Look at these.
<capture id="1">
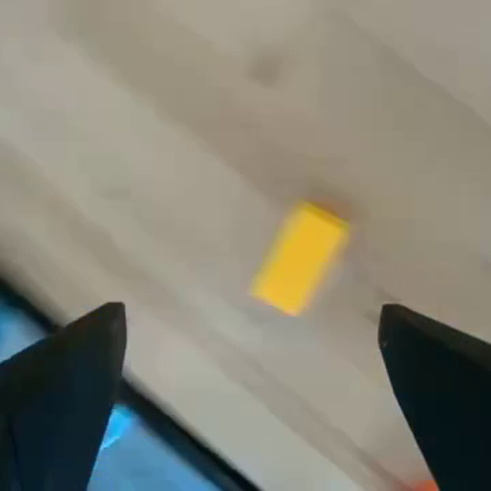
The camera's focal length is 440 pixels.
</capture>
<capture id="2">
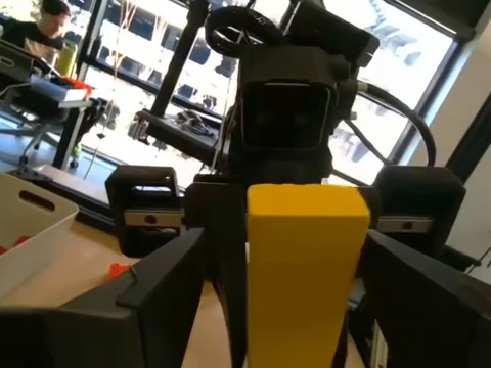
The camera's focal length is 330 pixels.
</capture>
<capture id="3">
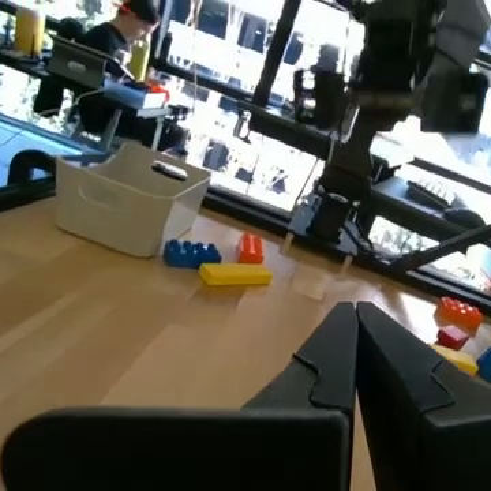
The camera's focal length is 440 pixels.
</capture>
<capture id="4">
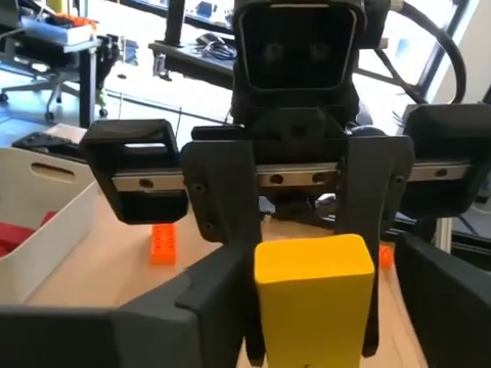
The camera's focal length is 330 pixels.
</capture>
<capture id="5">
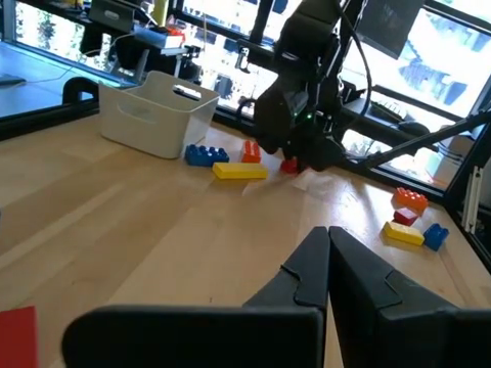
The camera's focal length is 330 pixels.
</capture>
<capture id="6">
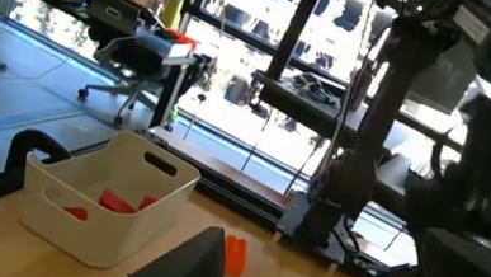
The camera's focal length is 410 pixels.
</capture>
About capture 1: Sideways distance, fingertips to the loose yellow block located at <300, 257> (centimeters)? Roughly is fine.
right by 3 cm
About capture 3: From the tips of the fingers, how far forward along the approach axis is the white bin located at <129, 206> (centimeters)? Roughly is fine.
37 cm
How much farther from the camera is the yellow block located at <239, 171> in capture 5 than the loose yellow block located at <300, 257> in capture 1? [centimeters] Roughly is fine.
29 cm
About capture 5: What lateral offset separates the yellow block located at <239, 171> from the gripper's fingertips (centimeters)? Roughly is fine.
left by 10 cm
